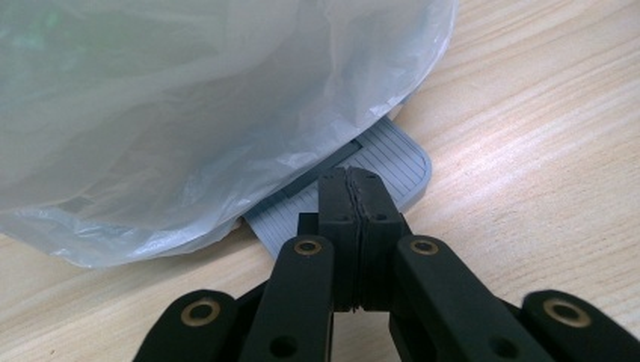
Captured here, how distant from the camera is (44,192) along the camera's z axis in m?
0.062

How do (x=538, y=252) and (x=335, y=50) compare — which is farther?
(x=538, y=252)

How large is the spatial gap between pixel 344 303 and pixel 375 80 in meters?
0.065

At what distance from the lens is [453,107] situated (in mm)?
148

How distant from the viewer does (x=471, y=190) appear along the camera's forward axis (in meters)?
0.123

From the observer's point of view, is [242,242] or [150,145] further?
[242,242]

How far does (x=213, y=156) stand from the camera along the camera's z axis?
0.087m

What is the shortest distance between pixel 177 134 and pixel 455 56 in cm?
14.9

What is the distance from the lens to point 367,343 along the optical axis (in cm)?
10.1

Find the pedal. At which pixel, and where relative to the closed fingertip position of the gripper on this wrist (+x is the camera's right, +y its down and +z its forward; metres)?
(393, 162), offset (0.018, -0.015, 0.010)

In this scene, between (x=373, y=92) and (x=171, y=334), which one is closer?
(x=171, y=334)

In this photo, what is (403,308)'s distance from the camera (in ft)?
0.201

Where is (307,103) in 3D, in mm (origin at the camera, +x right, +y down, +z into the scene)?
(-4, -22, 92)

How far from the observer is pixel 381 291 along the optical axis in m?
0.072

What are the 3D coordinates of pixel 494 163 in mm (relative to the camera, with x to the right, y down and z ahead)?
(68, -7, 128)

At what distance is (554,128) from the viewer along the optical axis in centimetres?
13.1

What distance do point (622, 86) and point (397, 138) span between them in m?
0.099
